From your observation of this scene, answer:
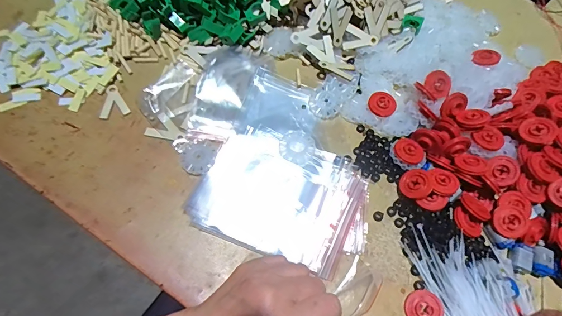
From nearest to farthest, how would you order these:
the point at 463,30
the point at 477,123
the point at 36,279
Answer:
the point at 477,123
the point at 463,30
the point at 36,279

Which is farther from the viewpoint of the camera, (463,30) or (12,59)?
(463,30)

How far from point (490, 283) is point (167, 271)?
302 millimetres

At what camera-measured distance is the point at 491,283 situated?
12.04 inches

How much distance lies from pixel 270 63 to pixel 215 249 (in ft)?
0.770

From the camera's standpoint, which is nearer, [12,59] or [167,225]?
[167,225]

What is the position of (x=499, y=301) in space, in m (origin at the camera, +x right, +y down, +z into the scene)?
(0.201, 0.133, 0.300)

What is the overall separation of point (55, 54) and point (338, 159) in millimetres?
356

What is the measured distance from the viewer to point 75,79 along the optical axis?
1.230ft

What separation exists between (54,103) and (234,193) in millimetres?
238

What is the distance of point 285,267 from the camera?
0.927 feet

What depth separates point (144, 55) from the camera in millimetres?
408

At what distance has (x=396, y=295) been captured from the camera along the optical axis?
31.1cm

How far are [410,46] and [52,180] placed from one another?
428 mm

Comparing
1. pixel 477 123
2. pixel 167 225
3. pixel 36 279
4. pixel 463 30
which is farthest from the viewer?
pixel 36 279

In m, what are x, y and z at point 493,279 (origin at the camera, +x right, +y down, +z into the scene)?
(0.201, 0.115, 0.307)

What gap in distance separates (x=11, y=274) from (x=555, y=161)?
123.7 cm

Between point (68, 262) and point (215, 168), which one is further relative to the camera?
point (68, 262)

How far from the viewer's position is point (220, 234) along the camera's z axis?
319mm

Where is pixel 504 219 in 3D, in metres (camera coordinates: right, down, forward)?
(0.224, 0.062, 0.326)

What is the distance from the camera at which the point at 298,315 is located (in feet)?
0.794

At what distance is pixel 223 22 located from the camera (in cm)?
41.5

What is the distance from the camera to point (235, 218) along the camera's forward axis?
324 millimetres
